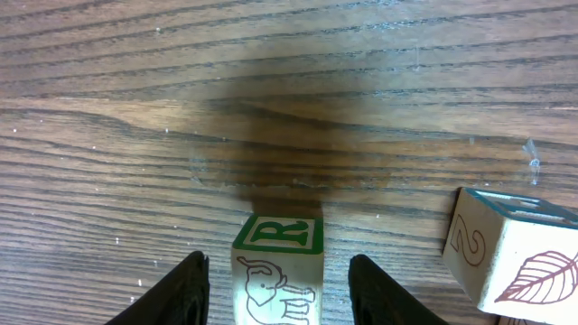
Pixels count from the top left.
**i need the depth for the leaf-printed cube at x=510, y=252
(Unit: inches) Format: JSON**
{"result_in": 3.2}

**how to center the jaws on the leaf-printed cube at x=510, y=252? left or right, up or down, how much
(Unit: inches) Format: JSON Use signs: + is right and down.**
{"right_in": 2.5, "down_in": -0.5}

